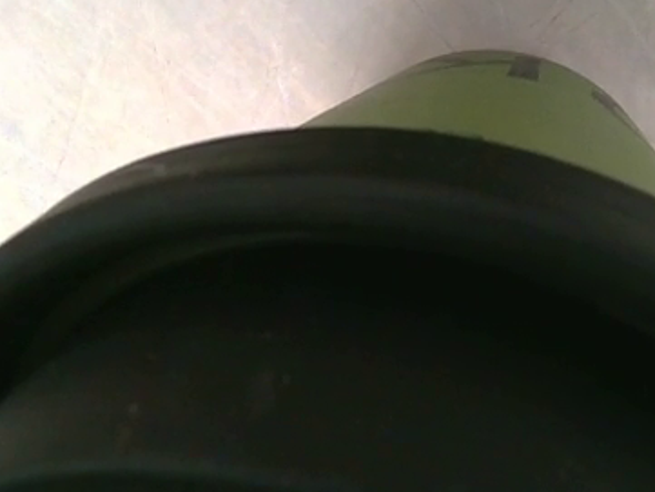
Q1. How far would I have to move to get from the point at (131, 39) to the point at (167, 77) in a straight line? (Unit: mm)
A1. distance from the point at (131, 39) to the point at (167, 77) is roughly 12 millimeters

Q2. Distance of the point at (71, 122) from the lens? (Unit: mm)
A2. From the viewpoint of this photo, the point at (71, 122) is 176 millimeters away.

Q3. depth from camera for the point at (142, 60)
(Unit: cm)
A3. Relative to the camera, the point at (142, 60) sits at a depth of 16.3 centimeters.

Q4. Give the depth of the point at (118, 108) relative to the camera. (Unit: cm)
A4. The z-distance from the camera to the point at (118, 108) is 17.1 centimeters.

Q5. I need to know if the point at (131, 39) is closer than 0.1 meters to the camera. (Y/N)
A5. N.

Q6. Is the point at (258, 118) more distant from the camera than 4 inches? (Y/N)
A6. Y.

